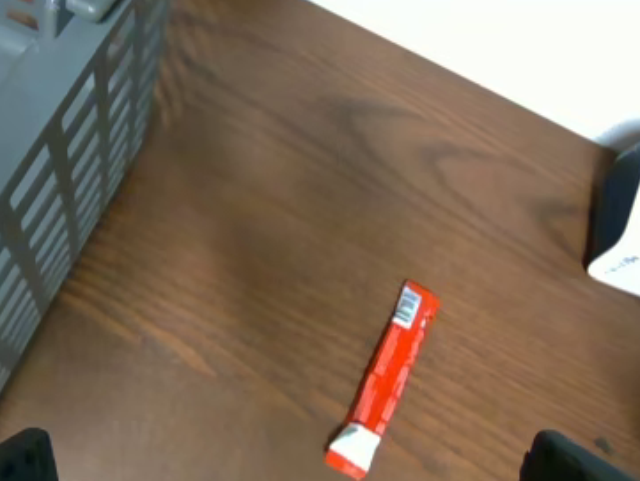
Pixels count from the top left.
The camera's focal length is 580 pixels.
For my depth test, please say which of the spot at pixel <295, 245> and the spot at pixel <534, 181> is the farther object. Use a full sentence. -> Looking at the spot at pixel <295, 245> and the spot at pixel <534, 181>, the one further back is the spot at pixel <534, 181>.
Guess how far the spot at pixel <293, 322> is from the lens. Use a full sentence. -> The distance between the lens and the spot at pixel <293, 322> is 17 inches.
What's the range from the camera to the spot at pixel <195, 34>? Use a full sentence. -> The spot at pixel <195, 34> has a depth from the camera of 20 inches.
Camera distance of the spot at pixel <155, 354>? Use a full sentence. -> Seen from the camera, the spot at pixel <155, 354> lies at a depth of 16 inches.
